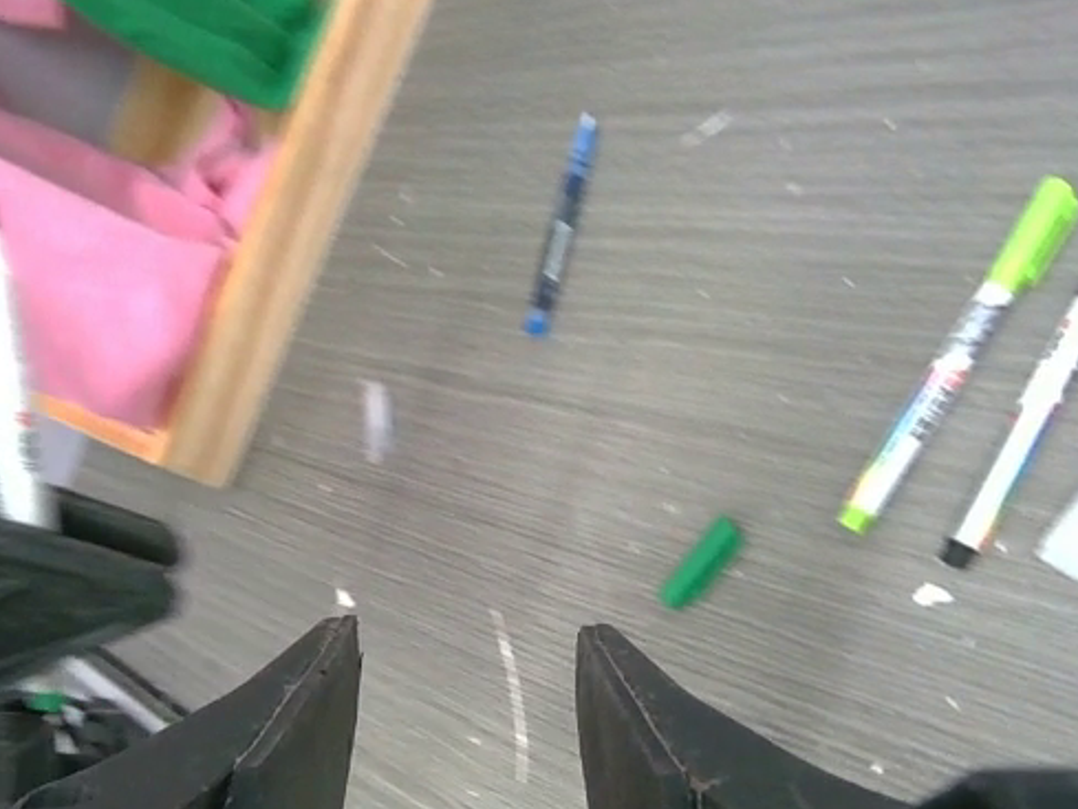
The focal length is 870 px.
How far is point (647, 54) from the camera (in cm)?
43.5
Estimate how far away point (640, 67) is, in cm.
43.5
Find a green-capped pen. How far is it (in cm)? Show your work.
Location: (1050, 217)
Edge pixels: (857, 531), (1068, 185)
Apparent size = √((1068 − 857)² + (531 − 185)²) = 405 px
Physical size ≈ 14.0 cm
Depth = focal length × physical size ÷ apparent size = 870 × 14.0 ÷ 405 = 30.1 cm
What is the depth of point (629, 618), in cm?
36.3
